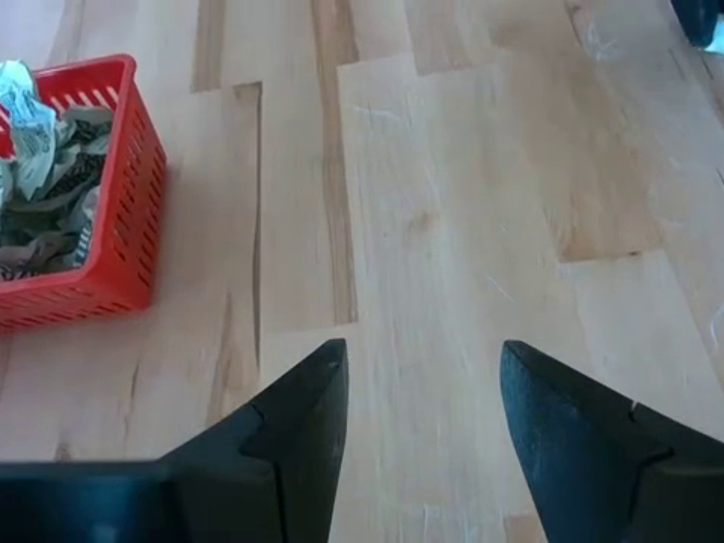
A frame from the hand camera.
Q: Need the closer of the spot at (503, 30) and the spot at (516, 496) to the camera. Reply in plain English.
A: Between the spot at (516, 496) and the spot at (503, 30), the nearer to the camera turns out to be the spot at (516, 496).
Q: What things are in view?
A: A basket holding crumpled printed packets or wrappers, a wooden surface, two dark gripper fingers, and part of a dark object at the top right corner.
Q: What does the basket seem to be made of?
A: It seems to be made of plastic.
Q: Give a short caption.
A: Gripper over a wooden tabletop beside a red basket
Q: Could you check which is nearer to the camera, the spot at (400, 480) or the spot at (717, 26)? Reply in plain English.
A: Comparing the spot at (400, 480) and the spot at (717, 26), the smaller distance from the camera belongs to the spot at (400, 480).
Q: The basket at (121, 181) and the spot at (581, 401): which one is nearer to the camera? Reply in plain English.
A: Of the two, the basket at (121, 181) and the spot at (581, 401), the one nearest the camera is the spot at (581, 401).
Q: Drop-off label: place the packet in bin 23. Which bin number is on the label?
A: Bin 23
